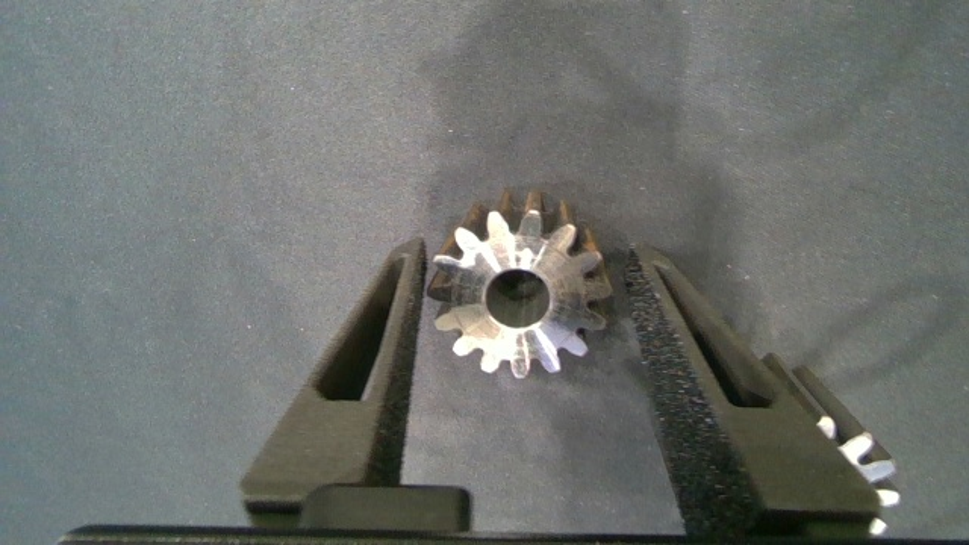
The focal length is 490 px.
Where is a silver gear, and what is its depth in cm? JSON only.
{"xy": [520, 312], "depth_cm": 11.9}
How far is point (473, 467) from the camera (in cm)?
16.6
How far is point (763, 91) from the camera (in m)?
0.119
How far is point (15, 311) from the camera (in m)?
0.165
